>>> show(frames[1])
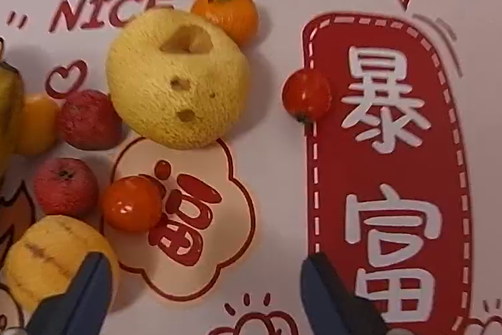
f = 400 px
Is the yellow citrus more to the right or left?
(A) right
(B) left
B
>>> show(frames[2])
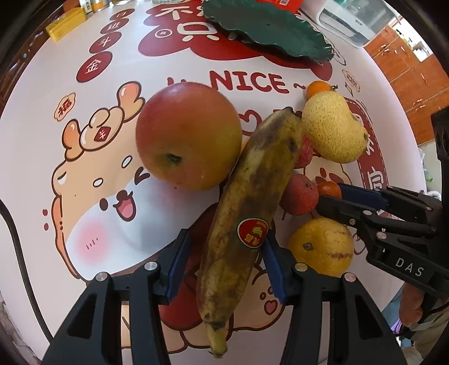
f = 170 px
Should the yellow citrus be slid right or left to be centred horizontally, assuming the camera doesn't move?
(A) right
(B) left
B
